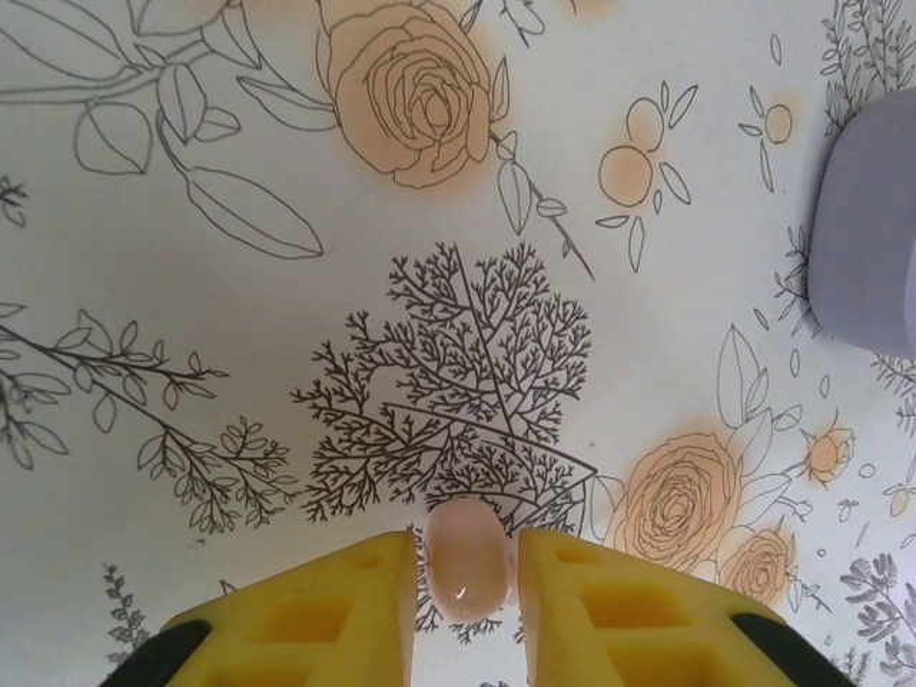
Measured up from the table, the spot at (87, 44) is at 0 cm.
